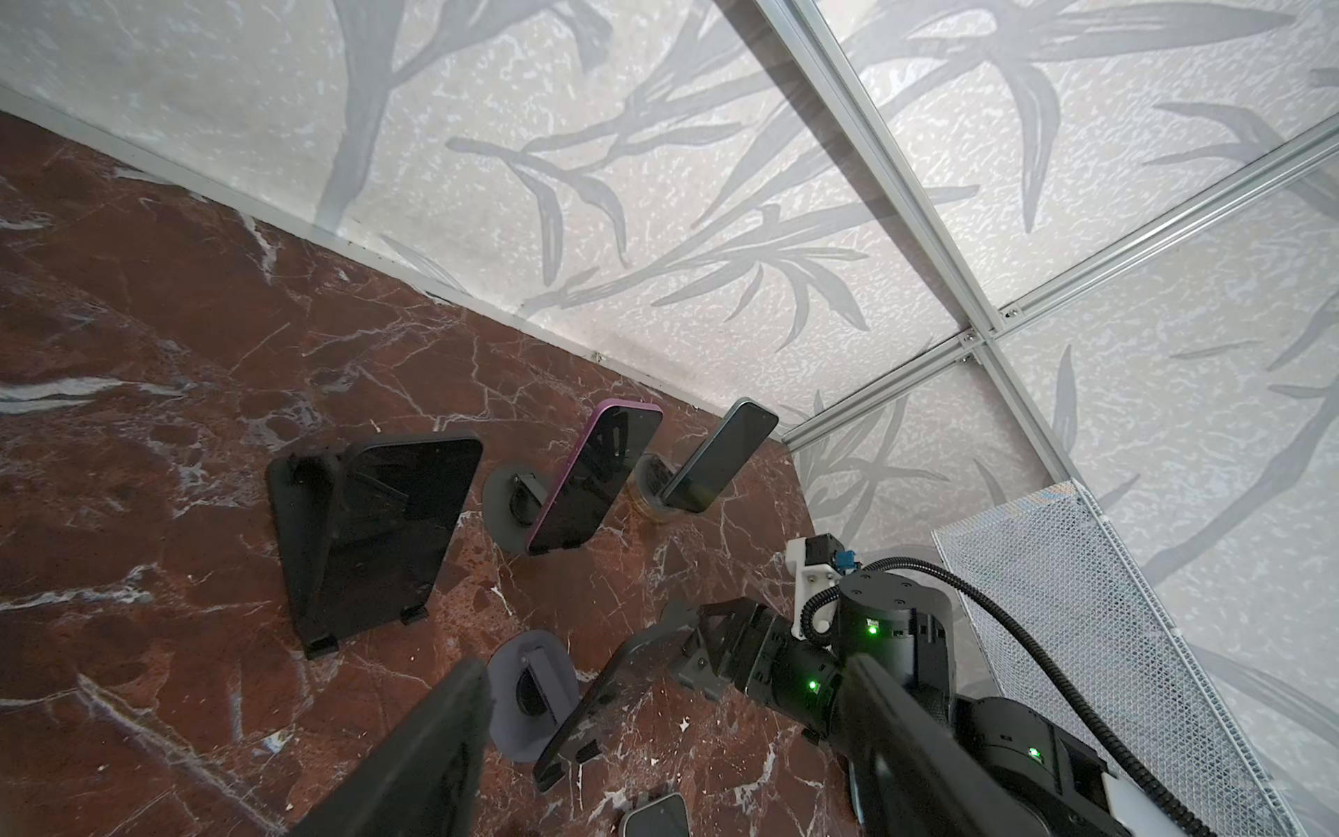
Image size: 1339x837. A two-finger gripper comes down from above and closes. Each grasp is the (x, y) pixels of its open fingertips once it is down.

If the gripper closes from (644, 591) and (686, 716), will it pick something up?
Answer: Yes

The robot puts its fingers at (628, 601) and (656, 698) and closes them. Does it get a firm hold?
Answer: Yes

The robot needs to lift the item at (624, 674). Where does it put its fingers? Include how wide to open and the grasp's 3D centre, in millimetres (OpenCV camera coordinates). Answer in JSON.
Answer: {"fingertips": [[623, 615], [668, 734]], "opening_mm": 71, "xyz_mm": [-14, 153, 300]}

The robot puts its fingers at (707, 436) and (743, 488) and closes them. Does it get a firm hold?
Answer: No

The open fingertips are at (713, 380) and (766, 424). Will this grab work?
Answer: No

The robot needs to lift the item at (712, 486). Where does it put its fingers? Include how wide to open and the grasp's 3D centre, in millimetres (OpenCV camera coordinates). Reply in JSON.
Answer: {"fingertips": [[727, 400], [762, 453]], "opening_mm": 65, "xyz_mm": [84, 10, 510]}

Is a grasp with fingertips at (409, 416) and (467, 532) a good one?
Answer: Yes

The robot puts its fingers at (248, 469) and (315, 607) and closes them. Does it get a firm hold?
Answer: No

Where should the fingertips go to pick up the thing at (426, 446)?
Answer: [[402, 421], [461, 525]]

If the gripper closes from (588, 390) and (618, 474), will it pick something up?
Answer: Yes

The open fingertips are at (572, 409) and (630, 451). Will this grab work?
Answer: No

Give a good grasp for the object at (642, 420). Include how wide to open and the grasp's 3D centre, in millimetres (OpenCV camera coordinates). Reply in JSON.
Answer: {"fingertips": [[568, 417], [654, 445]], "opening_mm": 87, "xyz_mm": [-42, 12, 376]}

